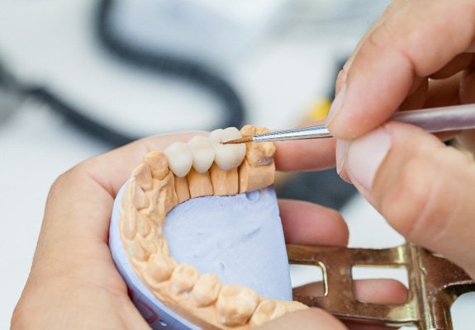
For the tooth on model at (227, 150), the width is 0.9 centimetres.
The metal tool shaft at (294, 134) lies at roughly 27.8 centimetres from the camera.
